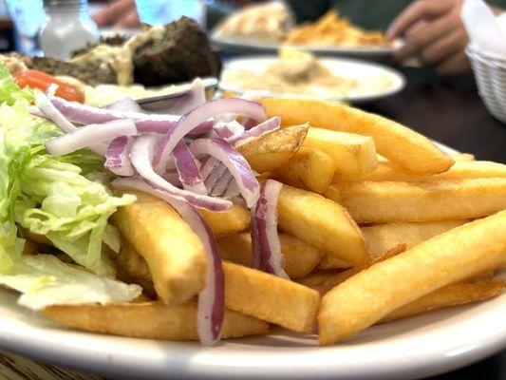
<question>How far into the scene is the french fry located at (x=150, y=321), counting from the camera in inches? Tell me briefly.</question>
<answer>13.2 inches or so.</answer>
<question>Let me know the depth of the white plate located at (x=313, y=48). Use inches. Tell me briefly.</question>
<answer>Roughly 37.8 inches from the viewpoint.</answer>
<question>Which object has the greater depth, the blurred plate of food located at (x=301, y=36) or the red tomato wedge? Answer in a sentence.</question>
<answer>The blurred plate of food is farther.</answer>
<question>checking depth order, the spot at (x=157, y=61) or the spot at (x=40, y=242) nearer the camera? Tell me briefly.</question>
<answer>The spot at (x=40, y=242).</answer>
<question>How far does the spot at (x=302, y=207) lie from the point of view of this shot in inches? Answer in a sentence.</question>
<answer>The depth is 14.3 inches.</answer>
<question>The spot at (x=350, y=152) — depth in inches? Answer in a sentence.</question>
<answer>That's 14.6 inches.</answer>
<question>If I drew a straight line from the blurred plate of food located at (x=301, y=36) to the spot at (x=40, y=242), how long would it be in inches? Tell me briefly.</question>
<answer>Straight line: 28.0 inches.</answer>
